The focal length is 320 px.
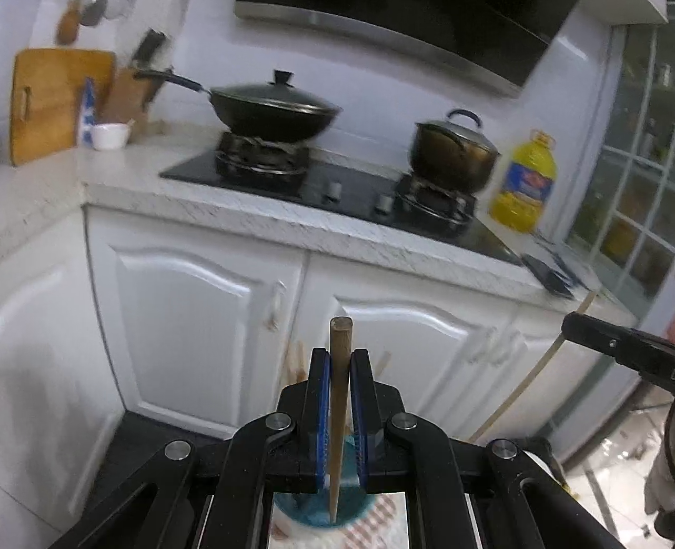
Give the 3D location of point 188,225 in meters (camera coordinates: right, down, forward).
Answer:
(-0.253, -0.085, 0.506)

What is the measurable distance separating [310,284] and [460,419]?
0.602 m

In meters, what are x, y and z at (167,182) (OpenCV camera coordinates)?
(-0.304, -0.167, 0.508)

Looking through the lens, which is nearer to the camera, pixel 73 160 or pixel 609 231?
pixel 73 160

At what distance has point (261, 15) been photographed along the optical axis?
696 mm

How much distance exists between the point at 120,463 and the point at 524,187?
1.493 m

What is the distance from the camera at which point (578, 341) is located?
0.551 feet

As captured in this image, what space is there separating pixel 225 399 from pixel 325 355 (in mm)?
733

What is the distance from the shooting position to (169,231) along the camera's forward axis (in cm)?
51.2

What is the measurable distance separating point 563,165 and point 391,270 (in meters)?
0.998

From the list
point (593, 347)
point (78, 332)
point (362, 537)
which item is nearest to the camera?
point (593, 347)

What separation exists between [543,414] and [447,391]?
0.465 m

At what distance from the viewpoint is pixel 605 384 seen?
690mm

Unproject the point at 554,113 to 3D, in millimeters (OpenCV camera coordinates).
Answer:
(809, -607, 899)

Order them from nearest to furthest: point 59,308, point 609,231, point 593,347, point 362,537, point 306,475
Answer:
point 306,475 → point 593,347 → point 362,537 → point 59,308 → point 609,231

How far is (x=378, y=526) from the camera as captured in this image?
33.9 centimetres

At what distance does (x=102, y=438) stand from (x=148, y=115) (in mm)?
924

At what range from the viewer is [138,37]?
2.106ft

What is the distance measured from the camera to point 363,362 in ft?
0.364

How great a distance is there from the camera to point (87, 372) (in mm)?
569

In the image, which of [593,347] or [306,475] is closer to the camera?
[306,475]

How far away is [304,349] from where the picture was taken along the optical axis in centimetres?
64.7
